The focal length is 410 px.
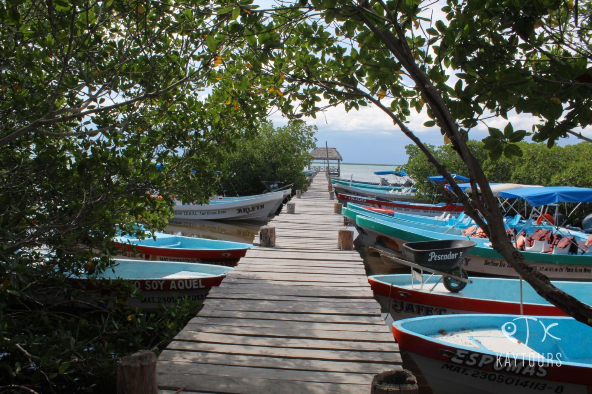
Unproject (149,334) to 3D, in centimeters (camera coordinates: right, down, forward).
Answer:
(-171, 161, 483)

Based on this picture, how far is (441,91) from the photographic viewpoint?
6.97 feet

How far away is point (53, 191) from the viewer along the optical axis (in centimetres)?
434

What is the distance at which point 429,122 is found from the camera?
221 cm

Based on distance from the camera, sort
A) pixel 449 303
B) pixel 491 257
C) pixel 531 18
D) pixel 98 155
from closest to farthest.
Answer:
pixel 531 18, pixel 98 155, pixel 449 303, pixel 491 257

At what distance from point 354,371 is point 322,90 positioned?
7.05 feet

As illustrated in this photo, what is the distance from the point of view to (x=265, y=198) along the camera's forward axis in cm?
1847

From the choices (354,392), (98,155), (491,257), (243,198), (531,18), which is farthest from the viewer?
(243,198)

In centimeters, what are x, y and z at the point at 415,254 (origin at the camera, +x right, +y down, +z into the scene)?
(180, 86, 623)

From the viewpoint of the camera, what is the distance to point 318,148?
43.3 m

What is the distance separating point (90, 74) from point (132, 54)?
43 cm

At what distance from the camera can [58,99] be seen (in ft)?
15.4

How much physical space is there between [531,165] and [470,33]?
69.7 ft

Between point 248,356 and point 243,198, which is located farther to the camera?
point 243,198

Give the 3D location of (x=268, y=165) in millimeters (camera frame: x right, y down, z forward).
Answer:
(-1422, -1657, 21516)

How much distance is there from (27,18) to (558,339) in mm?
7029

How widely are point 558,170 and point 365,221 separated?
524 inches

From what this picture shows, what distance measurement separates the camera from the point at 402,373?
81.8 inches

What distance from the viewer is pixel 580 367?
428cm

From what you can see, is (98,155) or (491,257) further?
(491,257)

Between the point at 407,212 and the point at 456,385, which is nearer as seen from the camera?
the point at 456,385

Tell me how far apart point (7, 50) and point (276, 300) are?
3679 millimetres

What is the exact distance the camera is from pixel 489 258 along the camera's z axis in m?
11.0
